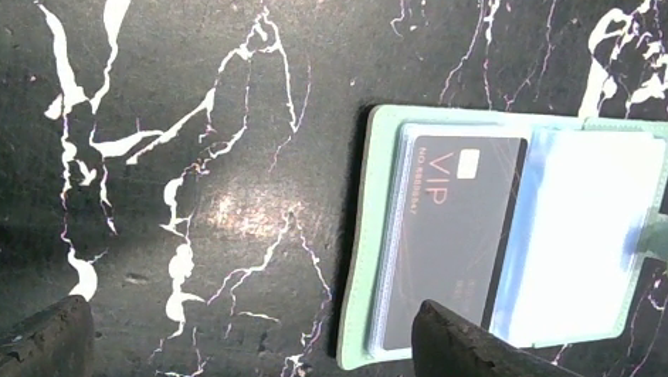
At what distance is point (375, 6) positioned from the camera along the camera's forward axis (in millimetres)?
218

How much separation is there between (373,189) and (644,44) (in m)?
0.139

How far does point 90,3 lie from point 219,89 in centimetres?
4.7

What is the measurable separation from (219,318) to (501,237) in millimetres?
119

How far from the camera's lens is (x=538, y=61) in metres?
0.255

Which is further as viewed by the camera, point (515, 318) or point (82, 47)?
point (515, 318)

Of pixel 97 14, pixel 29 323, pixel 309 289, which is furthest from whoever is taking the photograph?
pixel 309 289

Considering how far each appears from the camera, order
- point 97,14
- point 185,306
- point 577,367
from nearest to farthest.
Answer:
point 97,14 → point 185,306 → point 577,367

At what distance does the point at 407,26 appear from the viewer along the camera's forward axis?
22.6cm

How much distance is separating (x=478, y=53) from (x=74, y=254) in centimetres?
16.3

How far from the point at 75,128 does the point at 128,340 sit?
7.6 cm

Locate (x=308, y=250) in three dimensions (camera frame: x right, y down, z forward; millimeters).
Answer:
(-10, 23, 229)

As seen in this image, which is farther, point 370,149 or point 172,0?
point 370,149

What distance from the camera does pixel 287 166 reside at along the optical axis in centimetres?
21.7

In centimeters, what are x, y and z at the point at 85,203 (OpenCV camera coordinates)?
(-8.0, 0.5, 18.9)

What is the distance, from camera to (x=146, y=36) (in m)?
0.186

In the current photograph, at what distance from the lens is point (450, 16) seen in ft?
0.763

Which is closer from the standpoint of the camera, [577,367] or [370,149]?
[370,149]

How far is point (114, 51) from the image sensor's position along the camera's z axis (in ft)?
0.600

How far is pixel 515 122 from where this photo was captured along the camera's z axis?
251mm

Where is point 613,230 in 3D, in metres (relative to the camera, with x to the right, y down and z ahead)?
(0.122, 0.019, 0.286)

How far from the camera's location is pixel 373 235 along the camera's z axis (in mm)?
232

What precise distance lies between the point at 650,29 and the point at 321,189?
0.159m
